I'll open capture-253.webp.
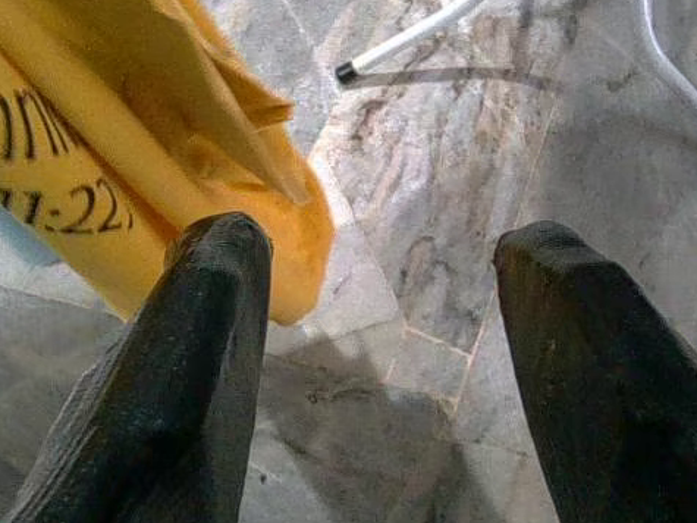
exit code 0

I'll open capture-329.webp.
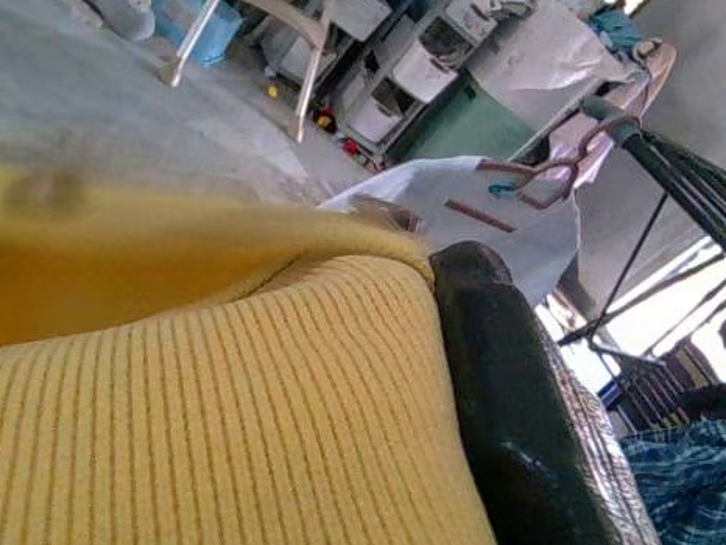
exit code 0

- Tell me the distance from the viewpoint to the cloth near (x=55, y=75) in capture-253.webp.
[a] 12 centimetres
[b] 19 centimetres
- b
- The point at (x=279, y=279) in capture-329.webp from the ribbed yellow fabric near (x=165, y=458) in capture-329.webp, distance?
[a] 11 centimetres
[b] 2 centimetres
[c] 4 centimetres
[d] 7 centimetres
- b
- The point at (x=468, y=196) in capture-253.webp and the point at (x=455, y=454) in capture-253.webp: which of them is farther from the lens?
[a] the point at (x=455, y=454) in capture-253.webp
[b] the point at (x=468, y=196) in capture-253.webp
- b
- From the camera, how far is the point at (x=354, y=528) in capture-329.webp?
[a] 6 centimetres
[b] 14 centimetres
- a
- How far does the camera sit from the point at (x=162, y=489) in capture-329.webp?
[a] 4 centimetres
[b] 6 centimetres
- b
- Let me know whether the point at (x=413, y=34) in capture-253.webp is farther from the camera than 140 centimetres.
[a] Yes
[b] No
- b
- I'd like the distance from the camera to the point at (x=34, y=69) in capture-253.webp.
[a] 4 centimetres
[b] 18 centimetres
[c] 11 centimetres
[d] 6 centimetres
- b
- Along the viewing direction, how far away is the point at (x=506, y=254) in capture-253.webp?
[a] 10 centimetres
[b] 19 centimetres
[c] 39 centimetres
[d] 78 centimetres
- a
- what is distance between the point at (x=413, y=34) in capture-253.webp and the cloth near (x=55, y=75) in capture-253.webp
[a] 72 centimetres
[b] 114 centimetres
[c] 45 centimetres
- a
